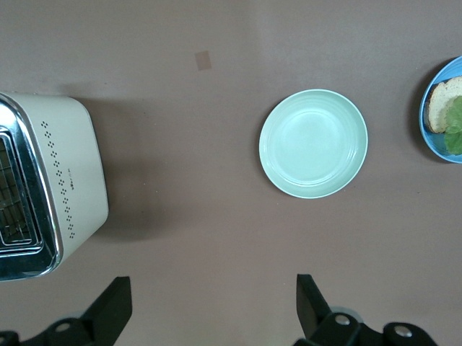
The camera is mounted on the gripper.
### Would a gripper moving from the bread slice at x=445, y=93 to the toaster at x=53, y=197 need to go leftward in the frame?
yes

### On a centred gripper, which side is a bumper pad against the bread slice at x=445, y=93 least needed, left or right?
left

